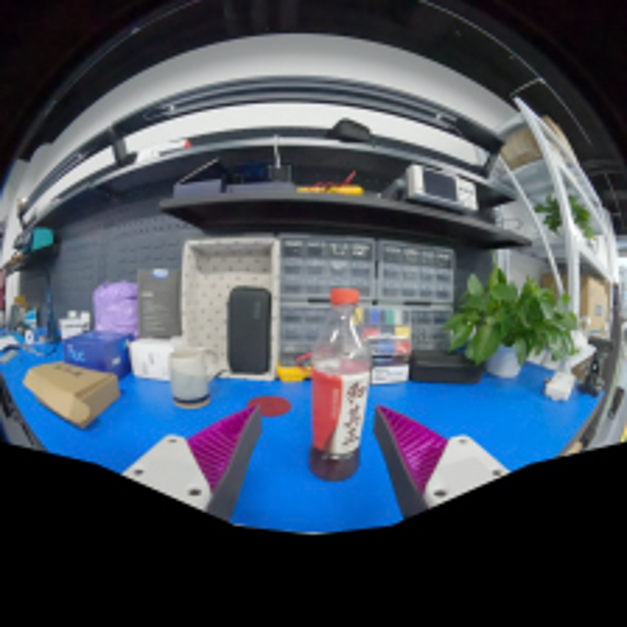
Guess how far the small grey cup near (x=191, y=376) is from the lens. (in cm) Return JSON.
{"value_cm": 39.0}
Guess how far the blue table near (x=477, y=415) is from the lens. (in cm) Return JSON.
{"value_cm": 37.8}
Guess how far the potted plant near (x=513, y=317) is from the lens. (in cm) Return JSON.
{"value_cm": 48.8}
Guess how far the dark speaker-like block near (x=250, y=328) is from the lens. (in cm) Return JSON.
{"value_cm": 57.8}
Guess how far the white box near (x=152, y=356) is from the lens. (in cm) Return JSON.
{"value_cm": 50.0}
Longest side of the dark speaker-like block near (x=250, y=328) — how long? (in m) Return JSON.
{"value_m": 0.217}
